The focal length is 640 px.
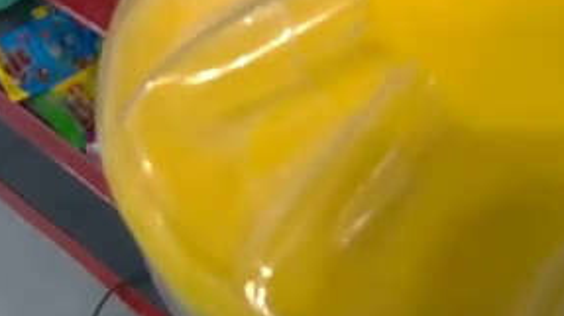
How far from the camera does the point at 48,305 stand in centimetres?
137.5

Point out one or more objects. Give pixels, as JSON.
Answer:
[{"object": "yellow lid", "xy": [529, 175]}]

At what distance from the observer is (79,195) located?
1.369 m

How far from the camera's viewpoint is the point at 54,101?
3.212ft

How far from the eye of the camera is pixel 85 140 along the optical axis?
0.942 m

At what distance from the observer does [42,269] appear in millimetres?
1416

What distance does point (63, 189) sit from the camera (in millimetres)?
1383
